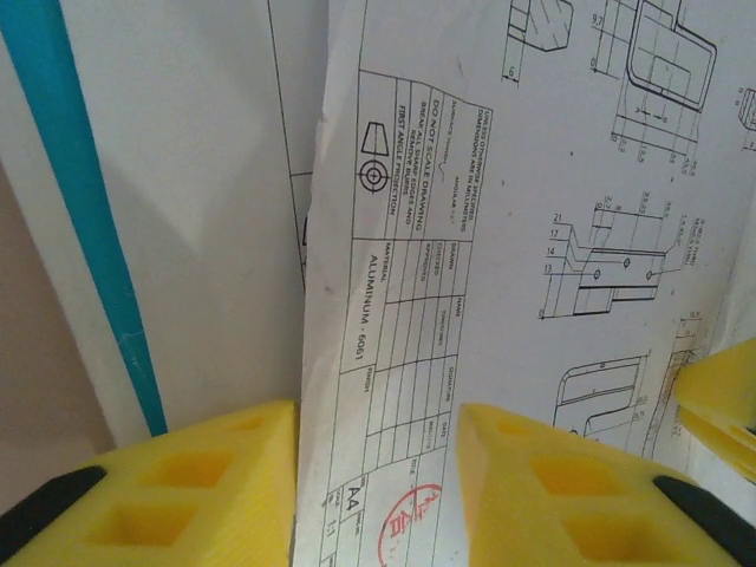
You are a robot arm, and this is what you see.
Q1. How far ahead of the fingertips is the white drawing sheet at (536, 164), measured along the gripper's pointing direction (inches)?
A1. 2.1 in

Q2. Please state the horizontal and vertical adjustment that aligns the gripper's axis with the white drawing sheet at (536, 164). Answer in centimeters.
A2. Right by 4.1 cm, then up by 3.9 cm

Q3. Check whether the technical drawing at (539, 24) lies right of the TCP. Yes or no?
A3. Yes

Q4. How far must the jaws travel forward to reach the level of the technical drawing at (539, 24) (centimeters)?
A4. 6.2 cm

